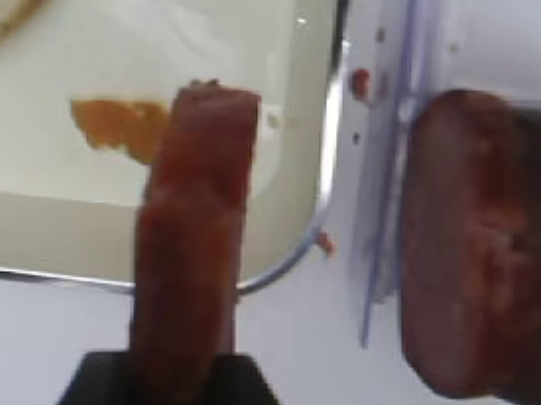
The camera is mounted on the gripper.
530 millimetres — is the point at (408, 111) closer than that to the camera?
Yep.

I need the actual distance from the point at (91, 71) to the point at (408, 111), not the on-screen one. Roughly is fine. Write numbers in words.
Seventy-three millimetres.

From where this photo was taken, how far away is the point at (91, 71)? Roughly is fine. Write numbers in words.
Two hundred eighteen millimetres.

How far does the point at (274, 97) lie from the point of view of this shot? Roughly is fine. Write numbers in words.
Two hundred nineteen millimetres.

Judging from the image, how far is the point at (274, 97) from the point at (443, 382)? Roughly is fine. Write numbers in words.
Seventy-two millimetres.

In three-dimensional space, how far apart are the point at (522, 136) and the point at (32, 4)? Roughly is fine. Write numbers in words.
One hundred five millimetres.

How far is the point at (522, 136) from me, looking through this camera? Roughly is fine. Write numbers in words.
One hundred seventy-eight millimetres.

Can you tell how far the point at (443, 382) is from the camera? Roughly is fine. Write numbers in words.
One hundred ninety millimetres.

